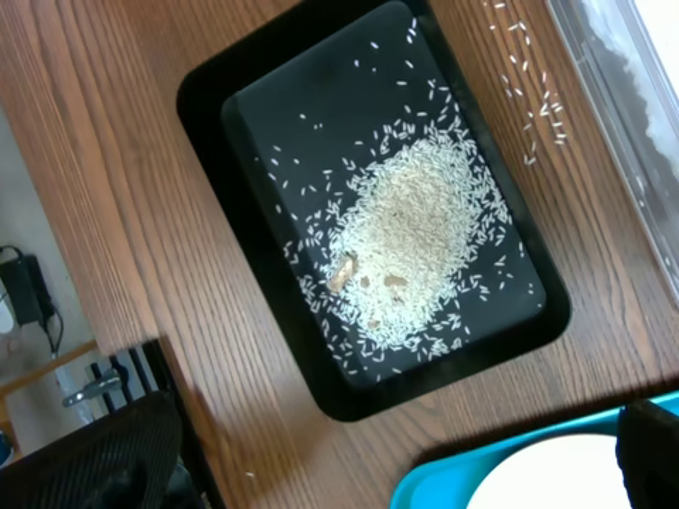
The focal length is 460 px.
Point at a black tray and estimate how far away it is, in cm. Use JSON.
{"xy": [259, 98], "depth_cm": 35.0}
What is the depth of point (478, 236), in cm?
33.0
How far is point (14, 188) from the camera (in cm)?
138.2
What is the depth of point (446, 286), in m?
0.34
